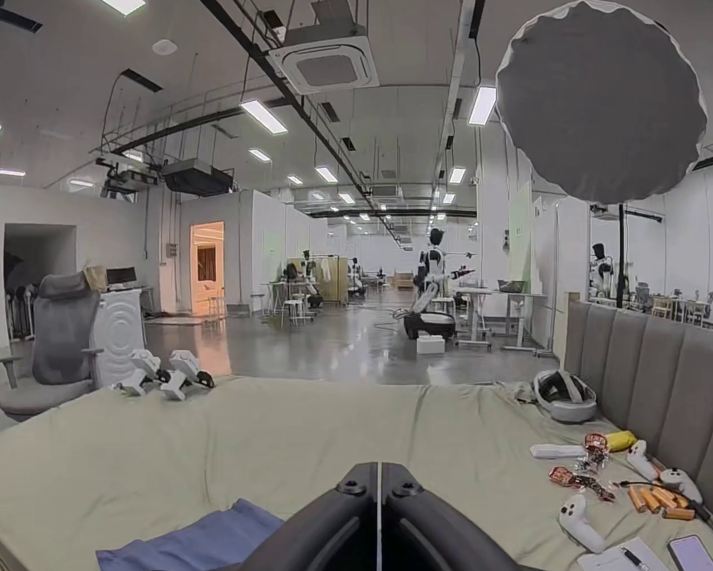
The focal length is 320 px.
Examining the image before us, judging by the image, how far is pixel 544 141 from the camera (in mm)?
1073

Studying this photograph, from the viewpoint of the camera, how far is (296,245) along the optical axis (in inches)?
324.26

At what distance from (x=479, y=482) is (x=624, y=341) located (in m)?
0.611

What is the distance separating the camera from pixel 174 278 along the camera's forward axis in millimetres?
7457

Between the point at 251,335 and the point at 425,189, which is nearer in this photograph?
the point at 251,335

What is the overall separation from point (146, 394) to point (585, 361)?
1676 mm

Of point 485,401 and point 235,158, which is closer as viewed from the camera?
point 485,401

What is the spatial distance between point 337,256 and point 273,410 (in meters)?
6.764

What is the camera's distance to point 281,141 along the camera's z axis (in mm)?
7636

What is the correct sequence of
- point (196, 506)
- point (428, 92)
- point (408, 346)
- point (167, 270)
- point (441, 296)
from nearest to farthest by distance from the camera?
point (196, 506), point (408, 346), point (441, 296), point (428, 92), point (167, 270)

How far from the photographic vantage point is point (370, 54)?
9.605ft

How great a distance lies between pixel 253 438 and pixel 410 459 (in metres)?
0.426

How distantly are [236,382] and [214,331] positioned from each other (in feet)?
15.138

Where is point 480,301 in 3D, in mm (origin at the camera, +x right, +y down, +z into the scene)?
(1834, 209, 4565)

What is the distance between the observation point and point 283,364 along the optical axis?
3406 mm

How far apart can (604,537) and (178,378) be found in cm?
136.9

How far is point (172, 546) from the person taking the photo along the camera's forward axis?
0.358 metres

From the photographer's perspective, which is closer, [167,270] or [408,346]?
[408,346]

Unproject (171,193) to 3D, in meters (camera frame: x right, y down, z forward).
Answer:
(-4.724, -2.471, 7.302)

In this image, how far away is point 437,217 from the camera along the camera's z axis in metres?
7.543

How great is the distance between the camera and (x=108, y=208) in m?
6.075

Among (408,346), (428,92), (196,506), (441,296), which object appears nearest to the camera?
(196,506)

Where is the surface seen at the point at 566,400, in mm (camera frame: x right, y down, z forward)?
(665, 345, 830)
